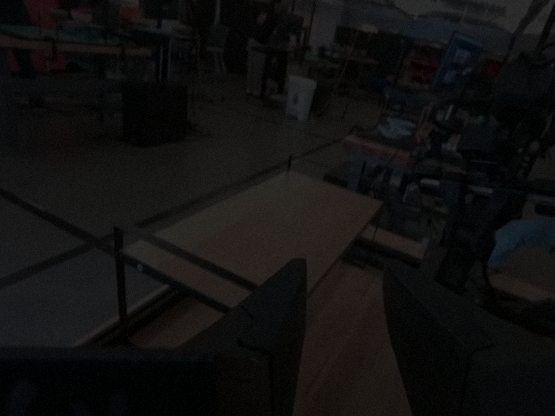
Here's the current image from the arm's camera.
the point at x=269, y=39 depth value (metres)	5.37
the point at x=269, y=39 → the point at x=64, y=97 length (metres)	2.78
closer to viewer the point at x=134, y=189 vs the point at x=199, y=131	point at x=134, y=189
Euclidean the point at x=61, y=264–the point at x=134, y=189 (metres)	1.03
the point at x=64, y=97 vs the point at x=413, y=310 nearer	point at x=413, y=310
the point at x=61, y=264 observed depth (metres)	2.02
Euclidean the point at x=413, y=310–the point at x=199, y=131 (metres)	4.59
